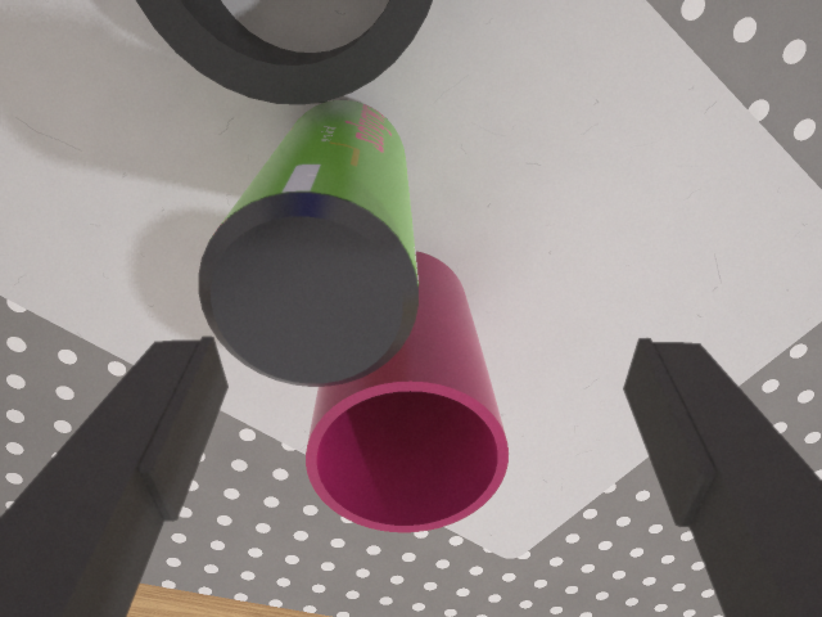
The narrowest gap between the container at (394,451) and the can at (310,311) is 0.019 meters.
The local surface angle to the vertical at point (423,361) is 0°.
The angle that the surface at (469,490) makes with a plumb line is 0°.
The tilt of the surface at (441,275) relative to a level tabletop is 89°.
